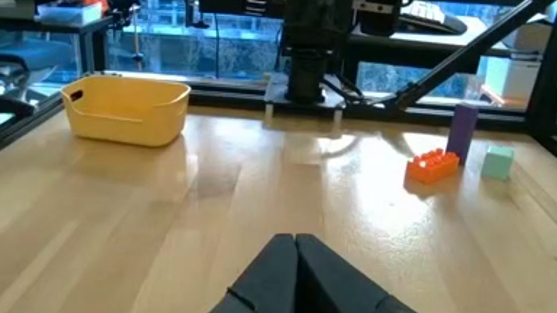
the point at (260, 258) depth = 0.088 metres
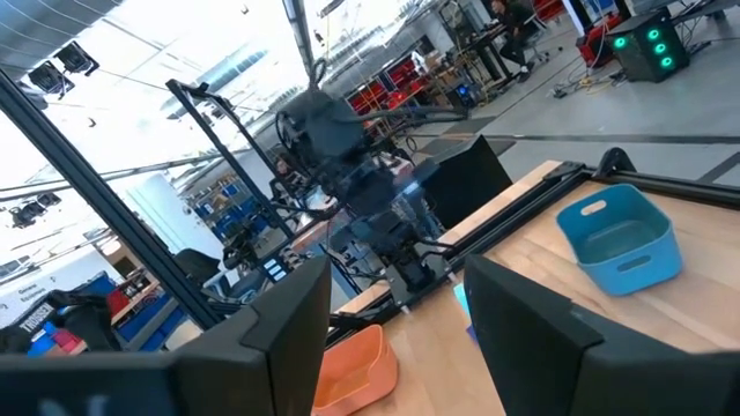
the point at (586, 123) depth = 3.083 metres
